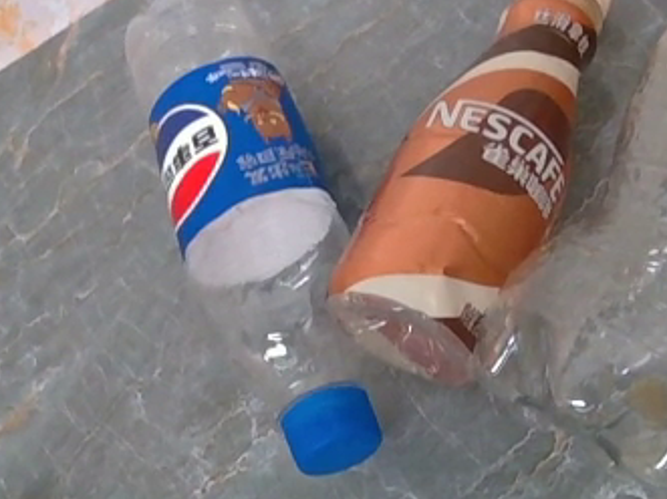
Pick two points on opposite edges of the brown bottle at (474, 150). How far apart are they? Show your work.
Physical size ≈ 5.3 cm
Edges: (417, 121), (564, 197)
Size in pixels = √((564 - 417)² + (197 - 121)²) = 165 px
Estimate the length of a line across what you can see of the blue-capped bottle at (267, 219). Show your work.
Physical size ≈ 5.8 cm
Edges: (182, 253), (328, 196)
Size in pixels = √((328 - 182)² + (253 - 196)²) = 157 px
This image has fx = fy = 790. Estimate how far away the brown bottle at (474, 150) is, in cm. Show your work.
Depth = focal length · physical size / size in pixels = 790 · 5.3 / 165 = 25.4 cm
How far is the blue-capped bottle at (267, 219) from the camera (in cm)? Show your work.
Depth = focal length · physical size / size in pixels = 790 · 5.8 / 157 = 29.2 cm
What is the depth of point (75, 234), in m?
0.40
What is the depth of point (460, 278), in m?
0.23
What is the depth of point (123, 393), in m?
0.35
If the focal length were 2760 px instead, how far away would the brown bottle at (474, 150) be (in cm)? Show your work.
Depth = focal length · physical size / size in pixels = 2760 · 5.3 / 165 = 88.7 cm
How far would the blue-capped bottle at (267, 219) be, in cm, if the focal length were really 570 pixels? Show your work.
Depth = focal length · physical size / size in pixels = 570 · 5.8 / 157 = 21.1 cm
